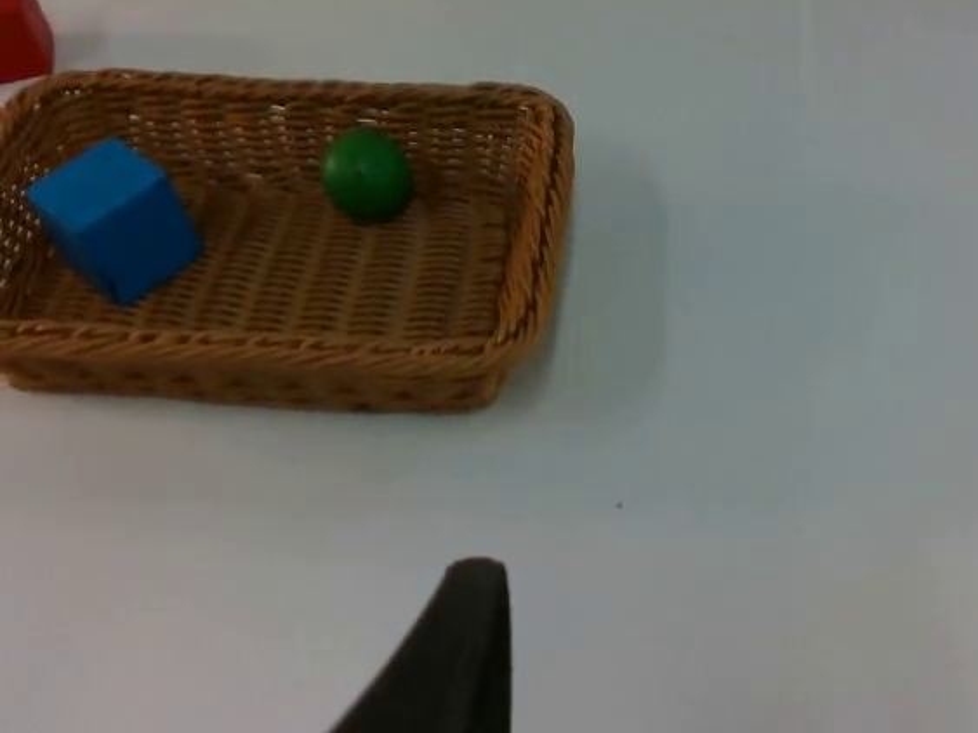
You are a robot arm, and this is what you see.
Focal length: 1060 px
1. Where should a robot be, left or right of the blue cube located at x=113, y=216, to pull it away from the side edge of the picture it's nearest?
Right.
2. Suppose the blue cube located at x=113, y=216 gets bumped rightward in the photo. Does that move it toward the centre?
Yes.
